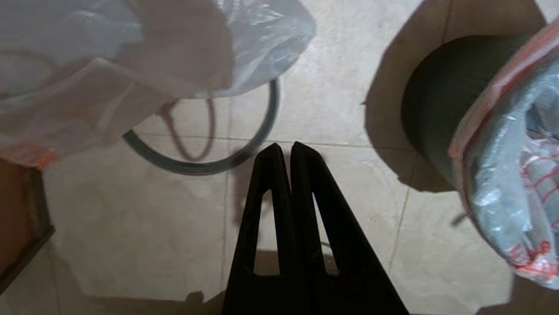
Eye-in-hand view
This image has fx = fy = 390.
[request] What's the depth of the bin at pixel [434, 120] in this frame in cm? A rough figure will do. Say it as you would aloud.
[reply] Fifty-two centimetres
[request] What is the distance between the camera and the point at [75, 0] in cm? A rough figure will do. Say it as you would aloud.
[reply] Thirty-nine centimetres
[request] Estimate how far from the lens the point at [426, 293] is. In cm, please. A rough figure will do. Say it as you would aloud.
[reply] Seventy-nine centimetres
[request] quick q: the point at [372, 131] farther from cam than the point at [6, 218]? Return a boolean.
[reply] True
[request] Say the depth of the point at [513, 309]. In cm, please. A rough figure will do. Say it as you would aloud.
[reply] Eighty-two centimetres
